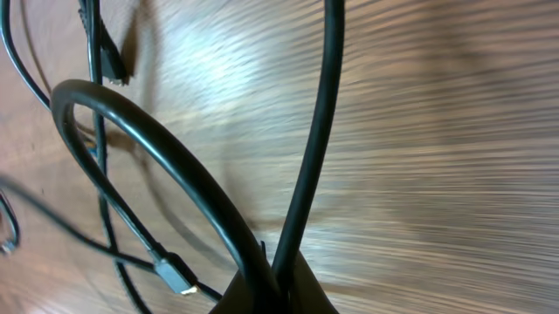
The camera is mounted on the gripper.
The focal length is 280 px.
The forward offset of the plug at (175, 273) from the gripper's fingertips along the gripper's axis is 5.5cm.
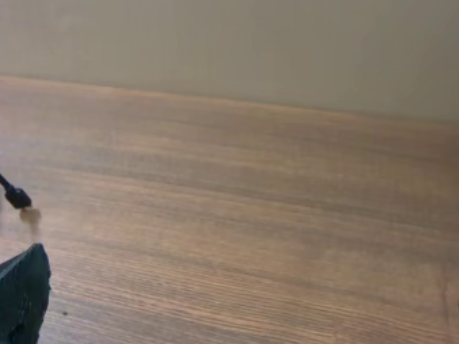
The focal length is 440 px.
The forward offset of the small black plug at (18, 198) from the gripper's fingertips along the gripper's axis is 26.2cm.
